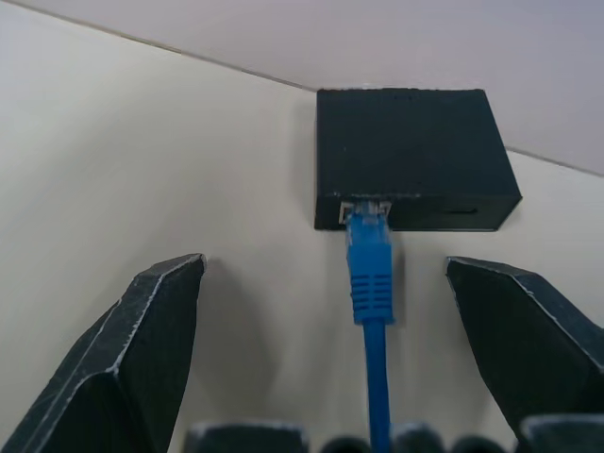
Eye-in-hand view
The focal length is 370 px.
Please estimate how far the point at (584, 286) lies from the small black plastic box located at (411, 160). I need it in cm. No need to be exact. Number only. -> 6
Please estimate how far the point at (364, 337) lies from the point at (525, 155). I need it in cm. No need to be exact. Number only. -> 9
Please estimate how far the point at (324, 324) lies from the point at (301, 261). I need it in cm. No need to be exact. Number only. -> 2
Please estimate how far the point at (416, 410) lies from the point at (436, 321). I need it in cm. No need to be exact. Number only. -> 2
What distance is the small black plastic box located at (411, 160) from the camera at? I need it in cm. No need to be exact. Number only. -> 10
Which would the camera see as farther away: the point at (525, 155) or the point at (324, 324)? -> point at (525, 155)
